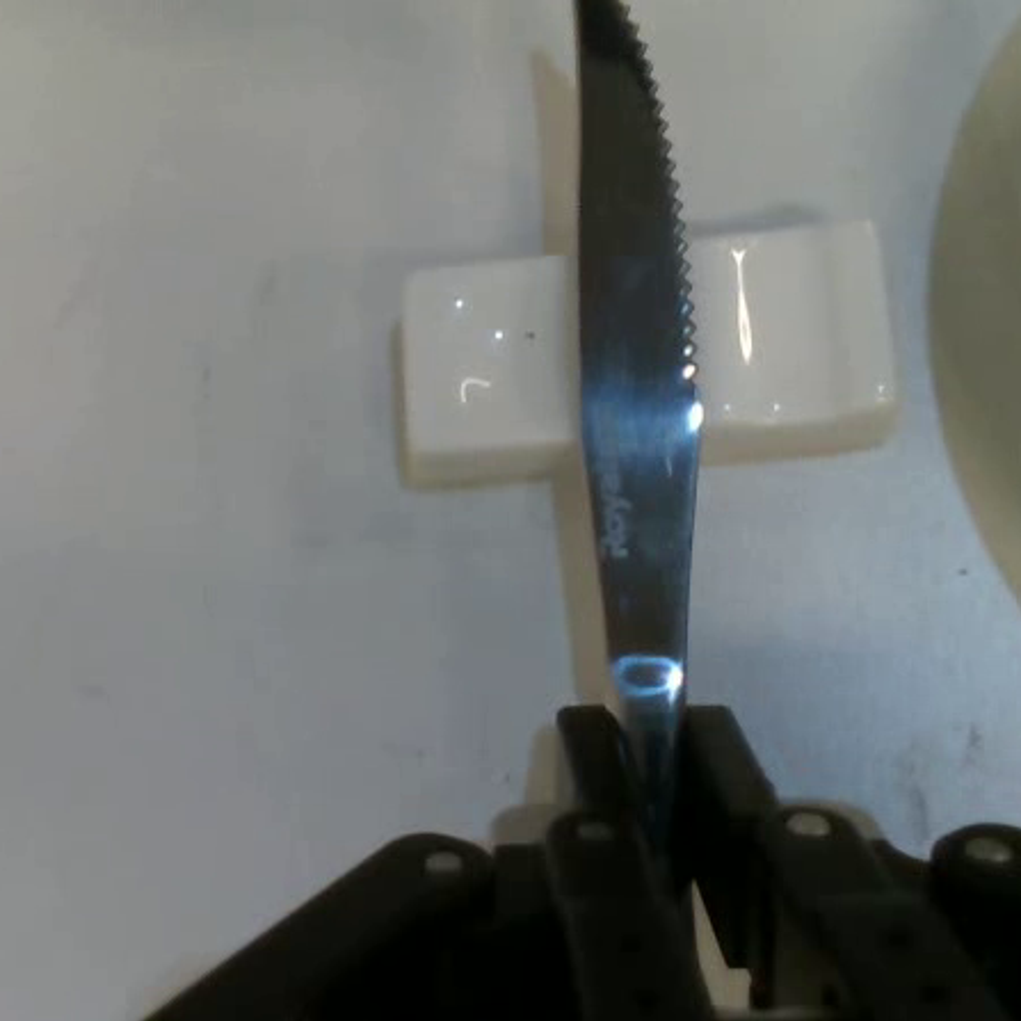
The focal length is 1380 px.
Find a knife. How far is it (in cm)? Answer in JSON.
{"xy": [633, 343], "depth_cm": 17.9}
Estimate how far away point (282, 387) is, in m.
0.240
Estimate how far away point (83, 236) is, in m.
0.253
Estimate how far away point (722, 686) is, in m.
0.216
